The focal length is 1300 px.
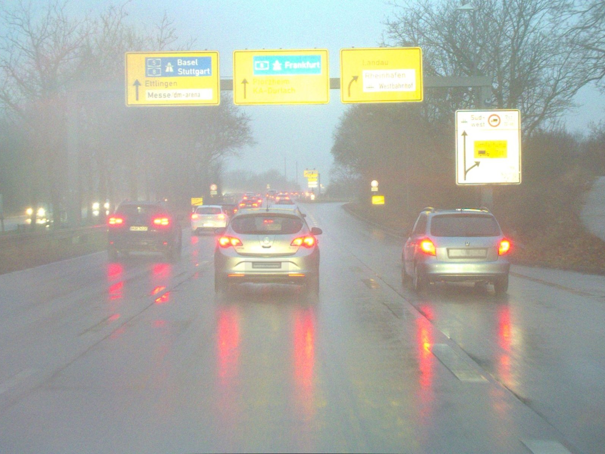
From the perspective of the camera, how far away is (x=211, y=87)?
155ft

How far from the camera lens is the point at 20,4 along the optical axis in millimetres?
46210

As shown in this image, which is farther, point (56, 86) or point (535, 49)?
point (56, 86)

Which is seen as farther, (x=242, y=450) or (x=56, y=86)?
(x=56, y=86)

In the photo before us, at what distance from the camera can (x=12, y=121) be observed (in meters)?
46.5

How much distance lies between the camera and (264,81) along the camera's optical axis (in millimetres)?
47279

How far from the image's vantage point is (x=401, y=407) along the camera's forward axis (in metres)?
47.5

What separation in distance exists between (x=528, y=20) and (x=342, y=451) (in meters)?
16.9

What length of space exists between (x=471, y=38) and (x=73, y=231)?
1602 cm

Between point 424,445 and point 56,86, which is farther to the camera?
point 56,86

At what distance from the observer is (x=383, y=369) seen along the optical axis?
47.7 m

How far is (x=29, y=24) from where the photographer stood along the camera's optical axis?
46328 millimetres

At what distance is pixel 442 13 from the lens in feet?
154

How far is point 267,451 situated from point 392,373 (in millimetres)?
5362

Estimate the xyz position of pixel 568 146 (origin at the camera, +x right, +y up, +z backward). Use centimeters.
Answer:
(967, 291, -4711)

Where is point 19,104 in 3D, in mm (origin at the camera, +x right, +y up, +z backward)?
(-10178, 4360, -46521)

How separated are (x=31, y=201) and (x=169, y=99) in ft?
20.5

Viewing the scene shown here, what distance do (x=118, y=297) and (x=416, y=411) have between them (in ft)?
38.1

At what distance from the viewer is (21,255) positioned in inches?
1463

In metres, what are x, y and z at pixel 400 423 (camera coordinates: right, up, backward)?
(3.59, -7.15, -47.46)

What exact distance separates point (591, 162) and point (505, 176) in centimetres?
309
